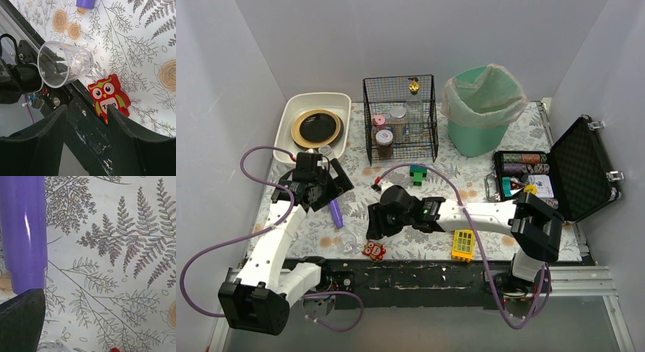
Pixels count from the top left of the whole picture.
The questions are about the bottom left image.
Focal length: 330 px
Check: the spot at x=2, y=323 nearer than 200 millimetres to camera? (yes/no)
Yes

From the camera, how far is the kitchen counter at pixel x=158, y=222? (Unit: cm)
I'd estimate 28.8 centimetres.

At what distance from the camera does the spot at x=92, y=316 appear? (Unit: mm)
307 millimetres, roughly.

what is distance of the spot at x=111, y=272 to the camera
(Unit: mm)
Somewhere near 296 millimetres.

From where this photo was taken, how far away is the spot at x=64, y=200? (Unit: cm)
Around 26.5 centimetres.

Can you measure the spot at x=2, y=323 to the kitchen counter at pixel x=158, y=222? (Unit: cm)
The distance is about 20.7 centimetres.

